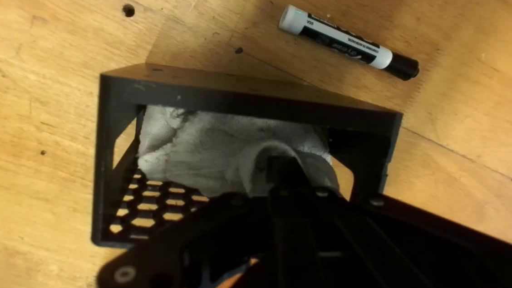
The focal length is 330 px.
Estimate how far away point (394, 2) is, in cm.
26.8
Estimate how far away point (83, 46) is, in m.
0.257
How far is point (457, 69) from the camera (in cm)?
28.6
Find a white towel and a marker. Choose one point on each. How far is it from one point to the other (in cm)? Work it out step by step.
White towel: pixel (206, 149), depth ≈ 20.1 cm
Marker: pixel (301, 23), depth ≈ 24.9 cm
Offset in the image plane ≈ 11.5 cm
Depth offset = 24.9 - 20.1 = 4.8 cm
Total distance = √(offset in the image plane² + depth offset²) = √(11.5² + 4.8²) = 12.5 cm
